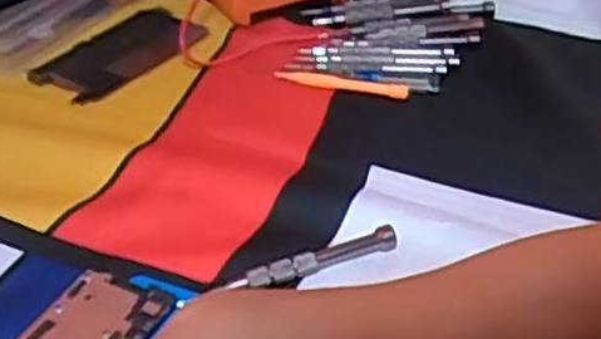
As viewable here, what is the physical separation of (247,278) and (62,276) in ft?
0.279

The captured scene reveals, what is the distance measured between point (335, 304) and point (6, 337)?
17.1 cm

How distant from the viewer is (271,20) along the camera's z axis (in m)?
0.545

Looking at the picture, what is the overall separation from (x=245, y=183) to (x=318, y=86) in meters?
0.099

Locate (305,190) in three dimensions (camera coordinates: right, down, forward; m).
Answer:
(0.003, 0.011, 0.418)

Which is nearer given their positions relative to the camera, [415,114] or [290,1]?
[415,114]

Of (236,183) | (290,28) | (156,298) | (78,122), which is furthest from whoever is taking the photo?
(290,28)

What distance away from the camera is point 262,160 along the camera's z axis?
0.440 meters

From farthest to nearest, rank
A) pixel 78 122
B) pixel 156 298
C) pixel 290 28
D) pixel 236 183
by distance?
1. pixel 290 28
2. pixel 78 122
3. pixel 236 183
4. pixel 156 298

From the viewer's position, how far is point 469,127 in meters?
0.470

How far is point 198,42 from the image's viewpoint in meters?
0.535

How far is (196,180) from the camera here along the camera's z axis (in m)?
0.431

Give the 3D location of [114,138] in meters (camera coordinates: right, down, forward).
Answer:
(-0.102, -0.017, 0.459)

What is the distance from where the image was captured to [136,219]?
16.09 inches

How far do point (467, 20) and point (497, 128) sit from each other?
11.0cm

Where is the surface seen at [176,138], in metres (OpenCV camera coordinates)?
(-0.069, -0.017, 0.458)

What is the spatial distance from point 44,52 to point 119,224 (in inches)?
6.66

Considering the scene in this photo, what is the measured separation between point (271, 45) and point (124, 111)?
107 mm

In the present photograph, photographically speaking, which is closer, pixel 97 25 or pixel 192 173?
pixel 192 173

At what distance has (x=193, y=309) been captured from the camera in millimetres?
240

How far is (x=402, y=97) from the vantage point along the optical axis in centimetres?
48.6

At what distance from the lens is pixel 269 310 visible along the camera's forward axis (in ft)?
0.779

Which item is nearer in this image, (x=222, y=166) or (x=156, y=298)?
(x=156, y=298)
